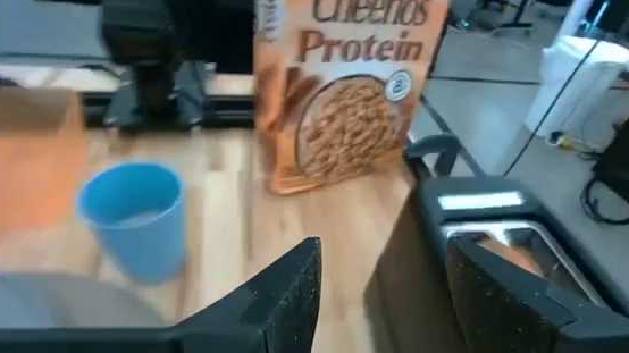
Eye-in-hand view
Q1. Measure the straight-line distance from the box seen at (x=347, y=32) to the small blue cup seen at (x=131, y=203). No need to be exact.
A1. 270mm

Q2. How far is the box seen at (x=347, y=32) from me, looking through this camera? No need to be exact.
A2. 378mm

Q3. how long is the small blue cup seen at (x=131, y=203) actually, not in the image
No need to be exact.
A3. 105mm

